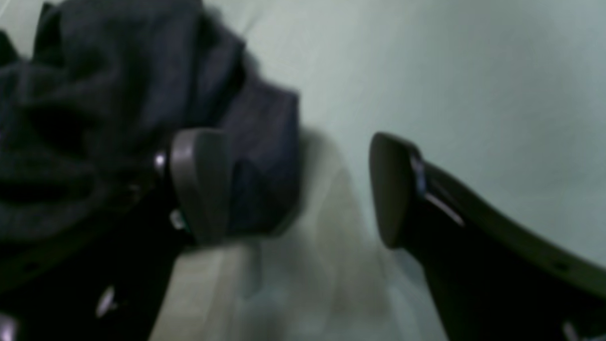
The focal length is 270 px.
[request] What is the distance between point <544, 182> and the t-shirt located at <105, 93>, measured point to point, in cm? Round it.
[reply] 22 centimeters
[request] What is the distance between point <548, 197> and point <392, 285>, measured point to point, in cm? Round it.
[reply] 8 centimeters
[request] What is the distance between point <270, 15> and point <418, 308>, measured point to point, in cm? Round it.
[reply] 19 centimeters
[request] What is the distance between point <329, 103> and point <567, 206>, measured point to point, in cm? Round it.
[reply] 12 centimeters
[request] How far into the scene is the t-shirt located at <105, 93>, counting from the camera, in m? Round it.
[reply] 0.13 meters
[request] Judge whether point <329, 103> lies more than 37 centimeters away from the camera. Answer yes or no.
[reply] No
